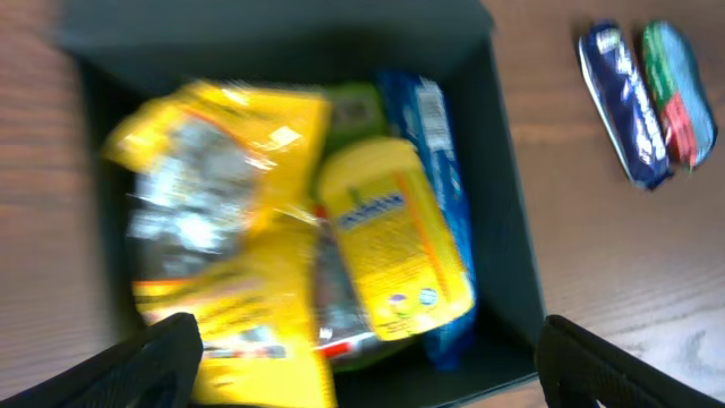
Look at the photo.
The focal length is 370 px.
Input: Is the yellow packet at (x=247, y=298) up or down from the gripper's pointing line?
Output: down
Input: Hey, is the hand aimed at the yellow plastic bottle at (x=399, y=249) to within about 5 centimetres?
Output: yes
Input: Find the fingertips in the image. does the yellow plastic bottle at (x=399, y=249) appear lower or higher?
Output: higher
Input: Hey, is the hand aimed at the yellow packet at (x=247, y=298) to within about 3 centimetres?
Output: no
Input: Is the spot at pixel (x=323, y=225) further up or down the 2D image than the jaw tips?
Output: up
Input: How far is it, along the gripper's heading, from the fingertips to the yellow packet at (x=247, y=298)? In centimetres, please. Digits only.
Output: 4.7
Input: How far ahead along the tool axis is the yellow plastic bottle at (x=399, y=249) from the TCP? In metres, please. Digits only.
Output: 0.067
